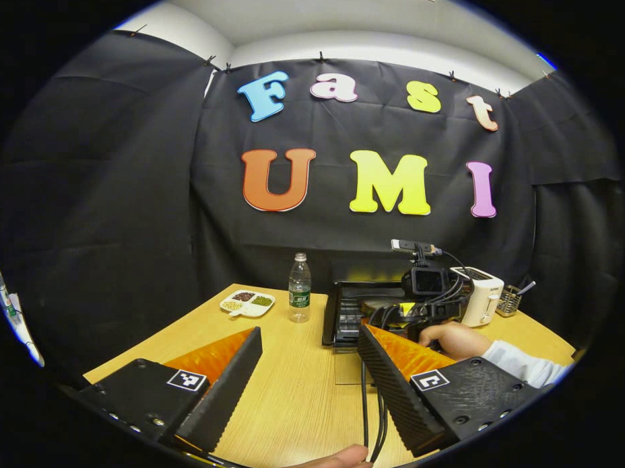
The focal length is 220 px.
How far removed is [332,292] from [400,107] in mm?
946

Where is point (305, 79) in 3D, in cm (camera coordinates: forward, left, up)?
(77.5, 3.4, 84.0)

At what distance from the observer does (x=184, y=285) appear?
750 millimetres

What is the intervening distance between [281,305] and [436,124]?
3.574 feet

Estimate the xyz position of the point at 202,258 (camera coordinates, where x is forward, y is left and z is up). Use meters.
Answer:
(0.843, 0.478, -0.120)

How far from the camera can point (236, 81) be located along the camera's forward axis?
76.8cm

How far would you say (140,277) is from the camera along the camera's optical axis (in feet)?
1.841

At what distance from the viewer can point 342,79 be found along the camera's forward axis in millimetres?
770

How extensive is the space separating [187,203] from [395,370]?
0.888m

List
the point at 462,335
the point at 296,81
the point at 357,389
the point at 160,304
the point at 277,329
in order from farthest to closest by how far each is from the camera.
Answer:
the point at 296,81 → the point at 160,304 → the point at 277,329 → the point at 357,389 → the point at 462,335

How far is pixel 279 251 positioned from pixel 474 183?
904mm

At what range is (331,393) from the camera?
0.876 feet

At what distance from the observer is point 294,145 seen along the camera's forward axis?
0.810 metres

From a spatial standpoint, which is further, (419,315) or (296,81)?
(296,81)

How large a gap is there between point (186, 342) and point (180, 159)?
0.723 meters

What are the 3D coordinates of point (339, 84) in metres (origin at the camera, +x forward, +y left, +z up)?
(0.775, -0.125, 0.802)

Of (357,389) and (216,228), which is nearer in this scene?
(357,389)

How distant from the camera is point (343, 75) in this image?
76.5cm

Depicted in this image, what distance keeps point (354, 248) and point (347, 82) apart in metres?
0.884

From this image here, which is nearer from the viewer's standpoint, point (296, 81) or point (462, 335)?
point (462, 335)

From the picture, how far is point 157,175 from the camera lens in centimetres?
59.9

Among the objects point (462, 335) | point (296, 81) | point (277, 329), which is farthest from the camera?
point (296, 81)

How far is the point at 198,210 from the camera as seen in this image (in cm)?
81.3
